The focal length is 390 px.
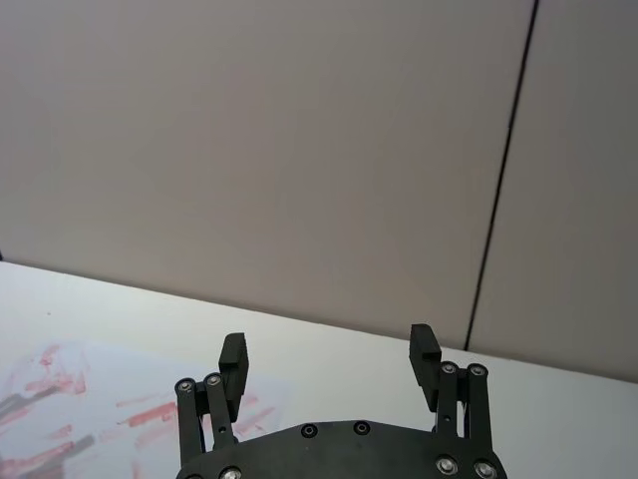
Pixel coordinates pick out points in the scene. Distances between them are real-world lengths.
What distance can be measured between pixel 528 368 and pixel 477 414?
0.331 metres

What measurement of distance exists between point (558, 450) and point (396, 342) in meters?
0.173

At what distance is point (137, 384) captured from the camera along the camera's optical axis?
387mm

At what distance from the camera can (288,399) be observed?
14.68 inches

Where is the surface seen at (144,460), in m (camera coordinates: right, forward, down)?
(-0.143, 0.319, 0.181)

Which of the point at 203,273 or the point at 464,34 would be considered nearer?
the point at 464,34

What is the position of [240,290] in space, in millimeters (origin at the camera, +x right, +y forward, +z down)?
(-99, 503, 65)

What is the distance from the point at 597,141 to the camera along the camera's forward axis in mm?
323

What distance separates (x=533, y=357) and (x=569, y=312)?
0.213 feet

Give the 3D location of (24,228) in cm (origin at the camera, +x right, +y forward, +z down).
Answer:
(-43.8, 58.0, -1.8)

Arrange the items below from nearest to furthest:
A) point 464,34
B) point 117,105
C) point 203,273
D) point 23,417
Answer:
point 464,34 → point 23,417 → point 117,105 → point 203,273

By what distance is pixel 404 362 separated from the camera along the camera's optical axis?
41.4cm

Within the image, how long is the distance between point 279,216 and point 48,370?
288 mm

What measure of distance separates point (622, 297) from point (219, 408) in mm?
395

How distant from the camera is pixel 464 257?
397mm

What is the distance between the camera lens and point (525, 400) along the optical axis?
0.370 m

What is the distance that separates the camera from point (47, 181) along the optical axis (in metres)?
0.532

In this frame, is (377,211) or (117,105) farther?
(117,105)

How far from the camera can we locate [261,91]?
0.395 m

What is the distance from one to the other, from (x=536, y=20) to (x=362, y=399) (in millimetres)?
356

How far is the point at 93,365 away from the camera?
408mm

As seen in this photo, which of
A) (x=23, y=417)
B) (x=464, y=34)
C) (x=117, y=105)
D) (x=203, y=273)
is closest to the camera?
(x=464, y=34)

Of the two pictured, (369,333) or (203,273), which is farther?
(203,273)
